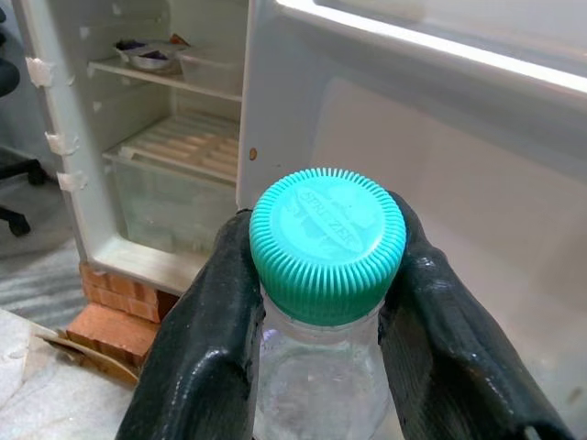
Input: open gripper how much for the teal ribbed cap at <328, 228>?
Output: It measures about 2.9 cm.
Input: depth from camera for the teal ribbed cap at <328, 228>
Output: 7.3 cm.
